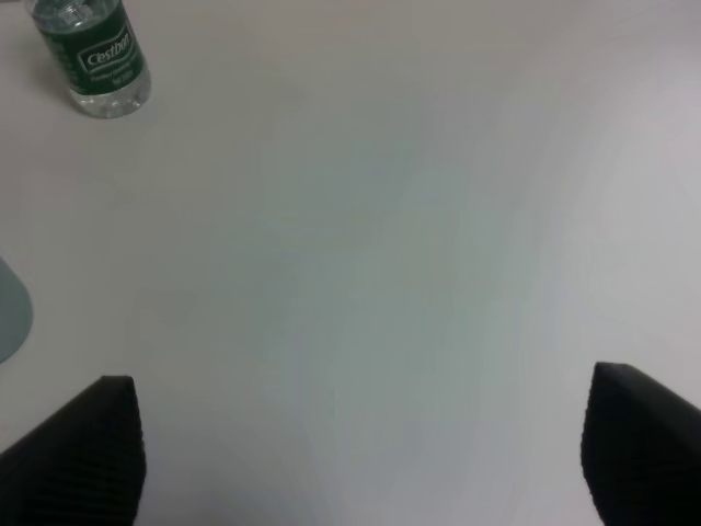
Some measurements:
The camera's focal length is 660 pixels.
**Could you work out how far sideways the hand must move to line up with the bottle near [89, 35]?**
left by 0.173 metres

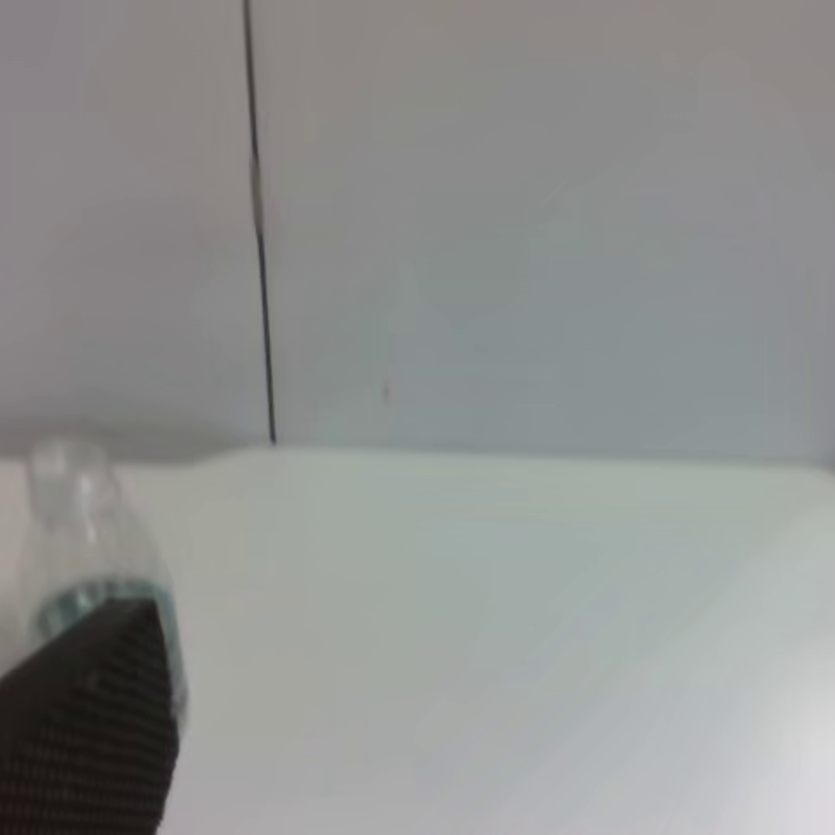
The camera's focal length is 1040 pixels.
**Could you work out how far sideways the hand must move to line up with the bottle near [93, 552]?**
left by 0.204 metres

